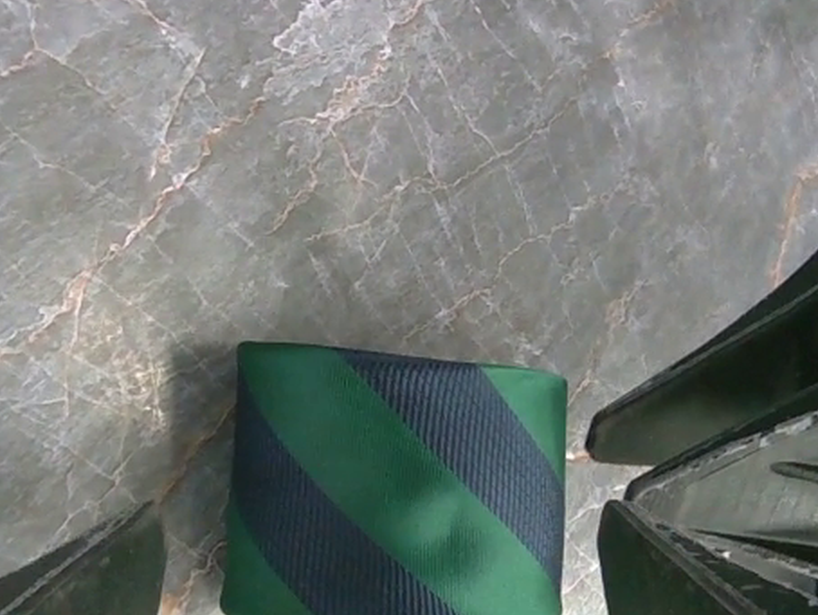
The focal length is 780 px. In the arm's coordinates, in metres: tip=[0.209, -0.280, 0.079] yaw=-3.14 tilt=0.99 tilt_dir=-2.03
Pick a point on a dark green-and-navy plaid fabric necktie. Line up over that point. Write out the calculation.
Dark green-and-navy plaid fabric necktie: pixel (397, 484)
Going straight down, the gripper lands at: (320, 505)
Error right in the image ~ 0.013 m
Error up in the image ~ 0.005 m
Image right, in the arm's axes = (cos(yaw), sin(yaw)) = (cos(-3.14), sin(-3.14)) = (-1.000, -0.002)
Image up, in the arm's axes = (-sin(yaw), cos(yaw)) = (0.002, -1.000)
Move = error right * image right + error up * image up = 0.013 * (-1.000, -0.002) + 0.005 * (0.002, -1.000) = (-0.013, -0.005) m
Target = tip + move = (0.209, -0.280) + (-0.013, -0.005) = (0.196, -0.285) m
Distance to move = sqrt((-0.013)**2 + (-0.005)**2) = 0.014 m
Lined up to begin with (within 0.02 m)? 0.014 < 0.02, so yes
